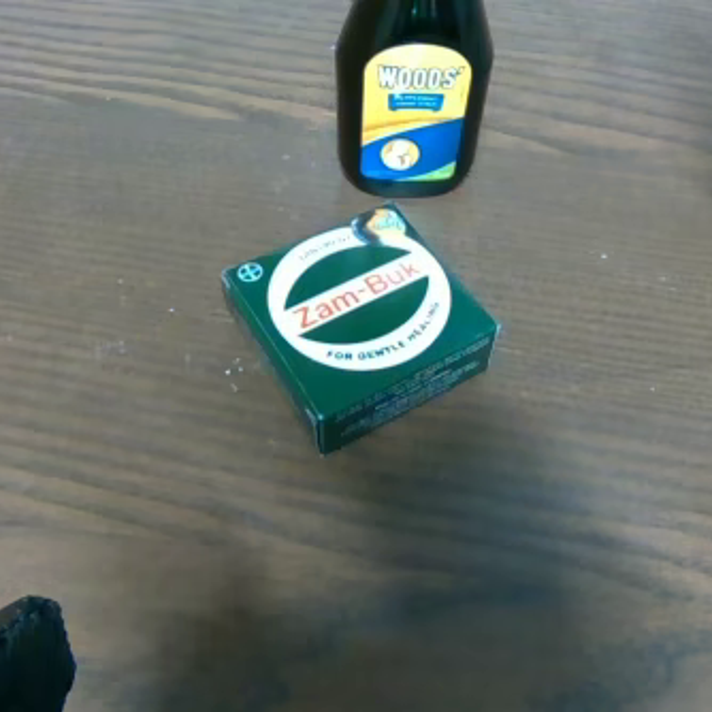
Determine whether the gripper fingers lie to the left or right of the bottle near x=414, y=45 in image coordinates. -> left
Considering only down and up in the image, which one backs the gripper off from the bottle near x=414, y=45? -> down
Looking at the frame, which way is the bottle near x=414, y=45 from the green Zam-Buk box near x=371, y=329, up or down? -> up
